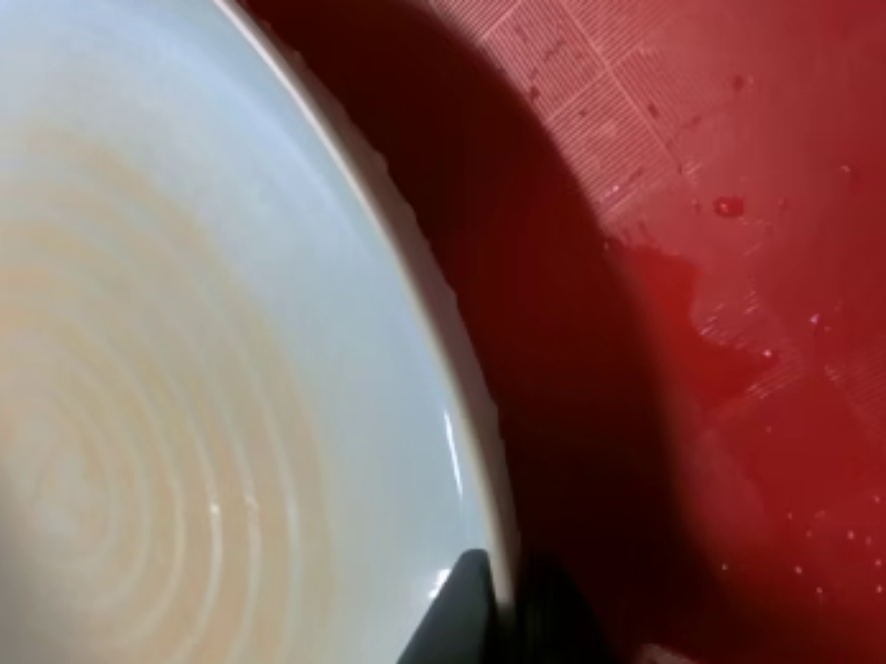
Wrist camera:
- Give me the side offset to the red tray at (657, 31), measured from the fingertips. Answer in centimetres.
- 1.5 cm to the right
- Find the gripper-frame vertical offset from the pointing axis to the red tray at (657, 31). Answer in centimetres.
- 5.9 cm up
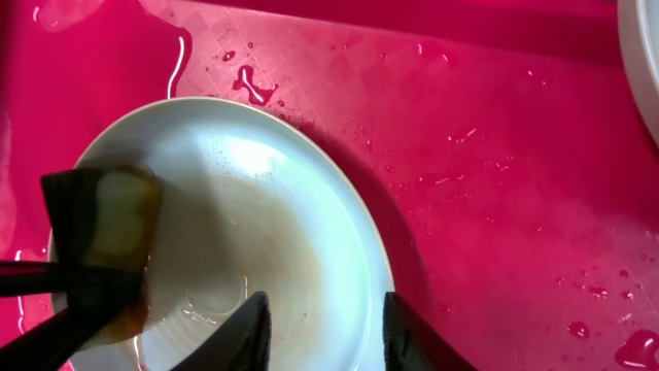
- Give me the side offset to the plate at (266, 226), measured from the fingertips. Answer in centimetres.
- 3.0 cm to the left
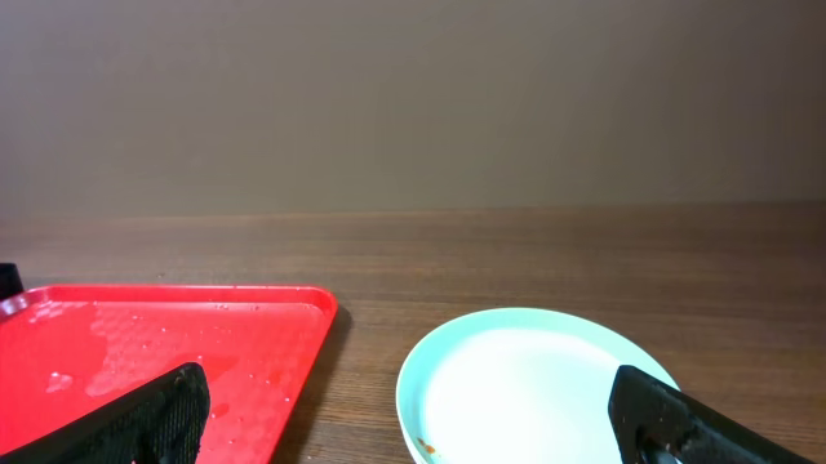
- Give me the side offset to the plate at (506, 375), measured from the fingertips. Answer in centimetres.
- 7.3 cm to the right
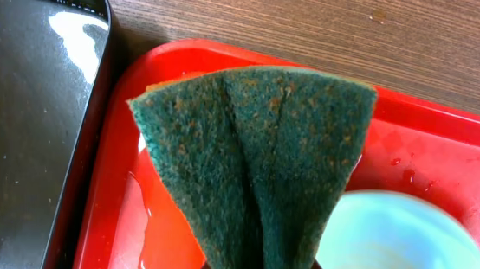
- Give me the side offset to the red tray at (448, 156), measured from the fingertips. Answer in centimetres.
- 12.4 cm to the right
